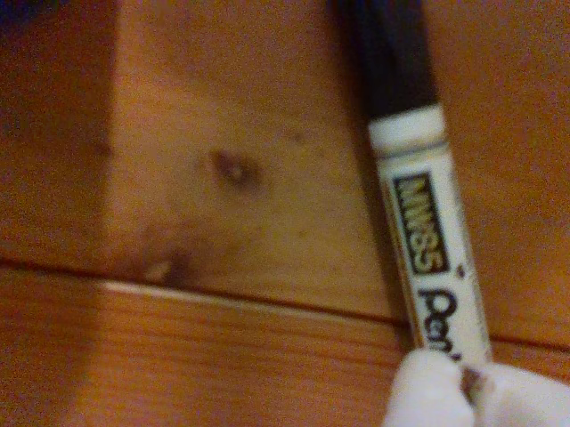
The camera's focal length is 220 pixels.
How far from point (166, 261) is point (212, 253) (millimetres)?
13 mm
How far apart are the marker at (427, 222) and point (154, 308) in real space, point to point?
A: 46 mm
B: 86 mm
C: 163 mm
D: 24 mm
B
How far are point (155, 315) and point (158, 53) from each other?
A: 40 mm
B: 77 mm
B
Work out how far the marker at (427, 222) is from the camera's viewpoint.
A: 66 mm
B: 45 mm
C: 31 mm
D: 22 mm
A
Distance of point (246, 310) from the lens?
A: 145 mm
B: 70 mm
B
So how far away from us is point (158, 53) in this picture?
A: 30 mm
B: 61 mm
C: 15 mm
B
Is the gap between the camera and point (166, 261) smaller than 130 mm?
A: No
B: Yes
B
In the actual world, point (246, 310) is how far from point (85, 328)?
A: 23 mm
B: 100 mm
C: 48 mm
C
